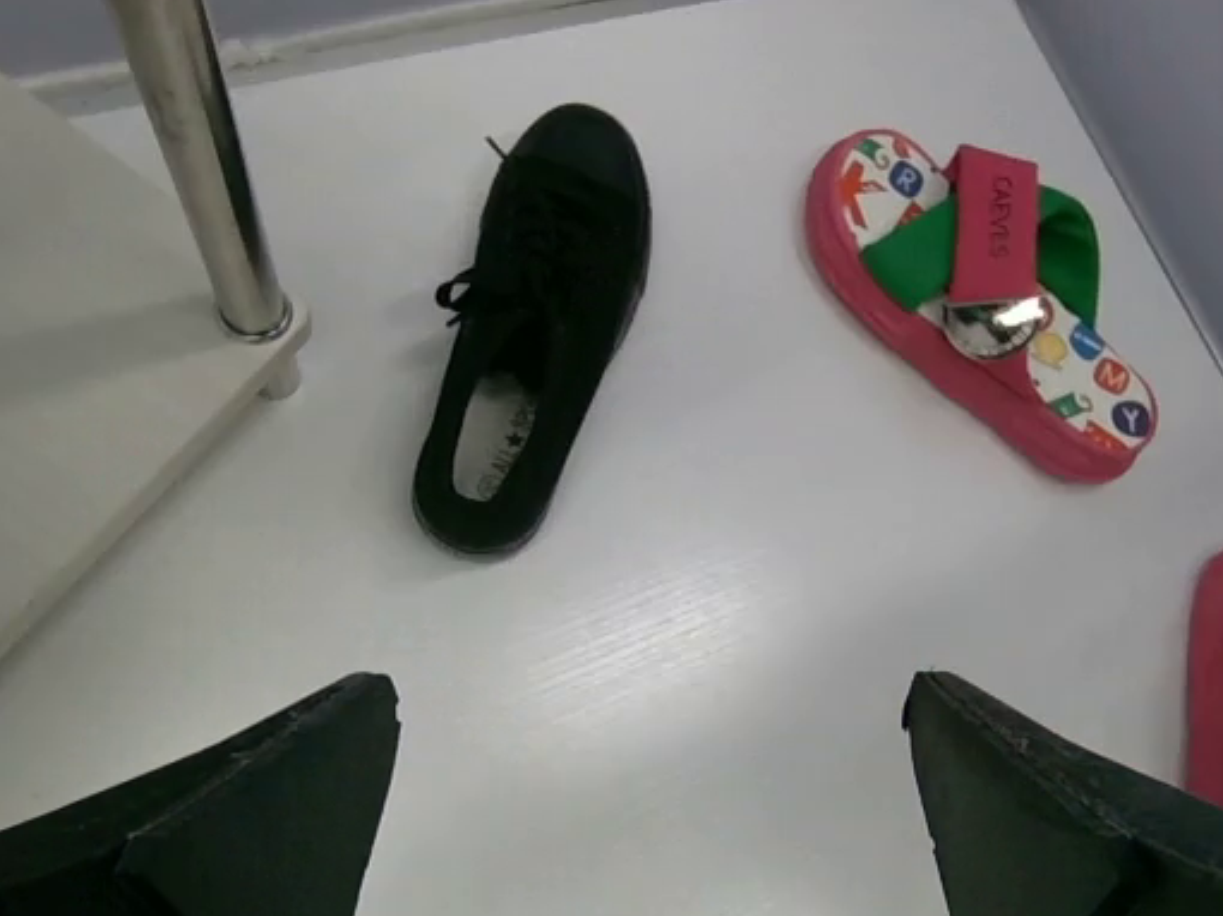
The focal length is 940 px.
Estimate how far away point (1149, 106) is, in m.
0.65
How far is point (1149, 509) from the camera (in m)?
0.58
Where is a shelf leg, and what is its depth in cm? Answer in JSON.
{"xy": [202, 164], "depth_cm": 30.3}
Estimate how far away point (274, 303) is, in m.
0.38
